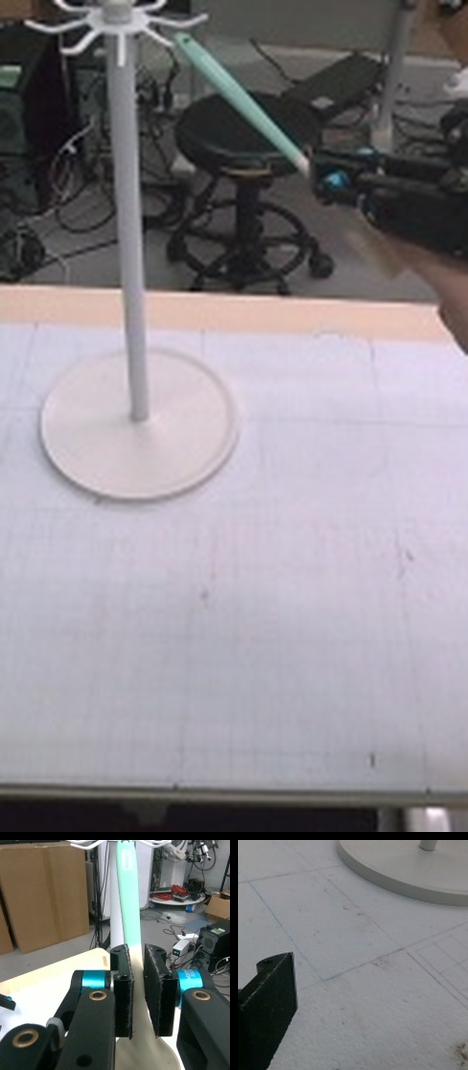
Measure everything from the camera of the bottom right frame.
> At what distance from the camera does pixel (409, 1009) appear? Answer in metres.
The depth is 0.151 metres.
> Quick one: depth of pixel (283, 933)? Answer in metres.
Around 0.186 metres.
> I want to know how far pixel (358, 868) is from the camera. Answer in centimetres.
Somewhere near 26.1 centimetres.
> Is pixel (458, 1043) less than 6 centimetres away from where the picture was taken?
nope
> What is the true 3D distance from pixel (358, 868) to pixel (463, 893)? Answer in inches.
4.0 inches or so.
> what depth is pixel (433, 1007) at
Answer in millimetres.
It's 154 millimetres away.
